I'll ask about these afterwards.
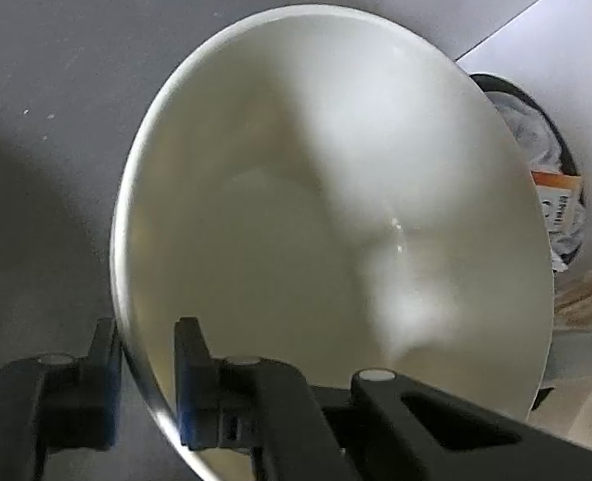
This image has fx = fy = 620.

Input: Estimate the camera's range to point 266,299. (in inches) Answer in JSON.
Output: {"value_in": 7.9}
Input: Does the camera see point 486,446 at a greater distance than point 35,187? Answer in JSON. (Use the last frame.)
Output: {"value": false}
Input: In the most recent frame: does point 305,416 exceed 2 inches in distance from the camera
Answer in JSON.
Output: {"value": true}
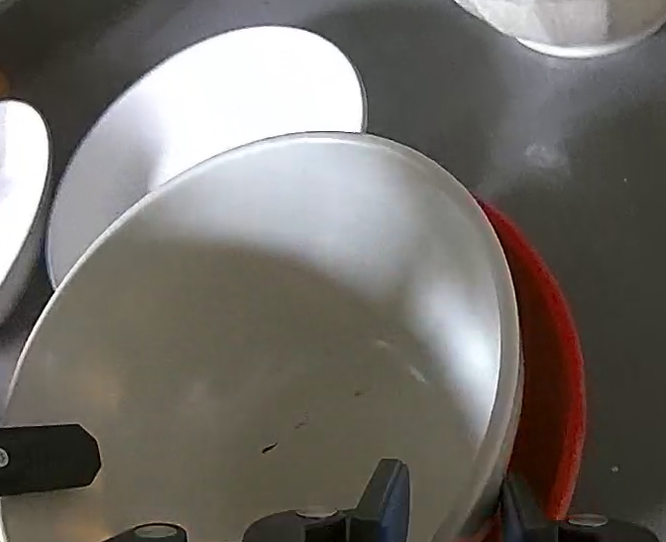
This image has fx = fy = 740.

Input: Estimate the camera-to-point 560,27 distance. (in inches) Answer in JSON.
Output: {"value_in": 11.1}
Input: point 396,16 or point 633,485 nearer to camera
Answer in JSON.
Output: {"value": "point 633,485"}
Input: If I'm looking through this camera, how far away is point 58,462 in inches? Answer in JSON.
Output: {"value_in": 6.6}
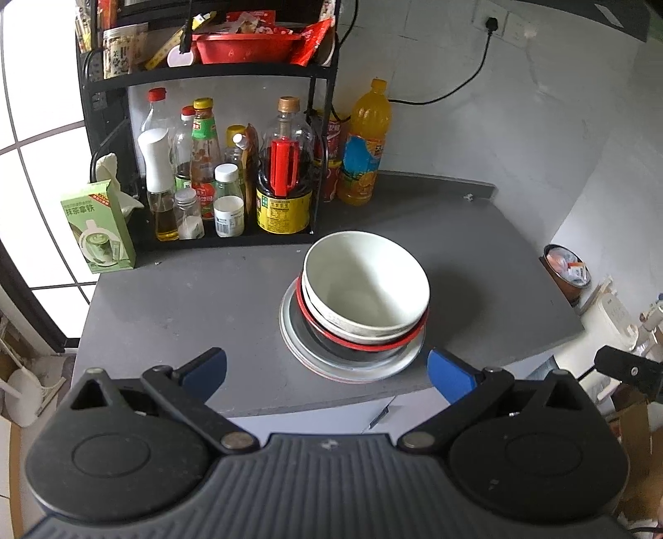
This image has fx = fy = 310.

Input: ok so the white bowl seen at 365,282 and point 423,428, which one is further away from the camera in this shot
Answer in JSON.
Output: {"value": "white bowl seen at 365,282"}
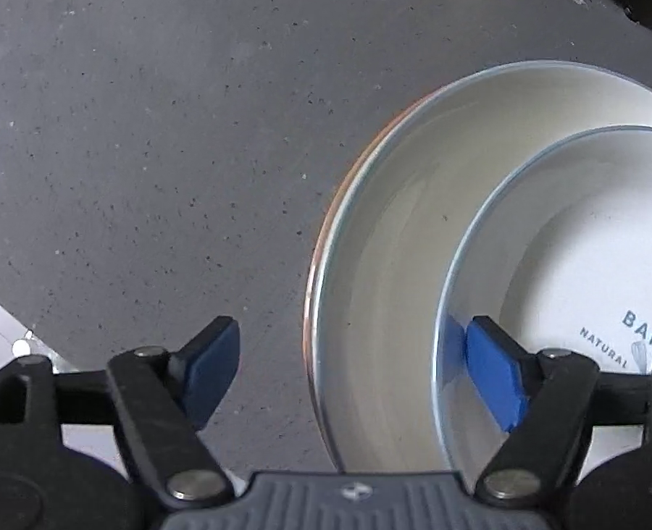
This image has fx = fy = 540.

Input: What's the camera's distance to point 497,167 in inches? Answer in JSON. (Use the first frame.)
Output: {"value_in": 7.8}
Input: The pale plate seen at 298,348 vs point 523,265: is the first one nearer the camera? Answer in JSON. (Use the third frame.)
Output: {"value": true}
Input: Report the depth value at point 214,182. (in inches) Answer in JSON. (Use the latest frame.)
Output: {"value_in": 7.8}
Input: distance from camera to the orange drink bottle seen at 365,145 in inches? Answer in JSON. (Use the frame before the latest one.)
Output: {"value_in": 22.2}
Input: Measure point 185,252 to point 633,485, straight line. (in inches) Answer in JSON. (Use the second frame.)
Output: {"value_in": 6.2}
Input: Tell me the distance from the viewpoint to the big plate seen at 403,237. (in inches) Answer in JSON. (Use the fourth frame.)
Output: {"value_in": 6.3}
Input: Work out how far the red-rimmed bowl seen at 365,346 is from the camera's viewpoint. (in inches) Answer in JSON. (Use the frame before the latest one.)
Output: {"value_in": 12.4}
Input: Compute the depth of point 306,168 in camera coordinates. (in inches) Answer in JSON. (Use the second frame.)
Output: {"value_in": 7.5}
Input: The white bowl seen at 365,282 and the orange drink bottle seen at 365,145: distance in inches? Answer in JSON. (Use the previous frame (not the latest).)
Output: {"value_in": 12.0}
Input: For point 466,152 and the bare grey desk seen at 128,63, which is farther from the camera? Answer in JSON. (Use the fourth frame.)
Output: {"value": "bare grey desk seen at 128,63"}
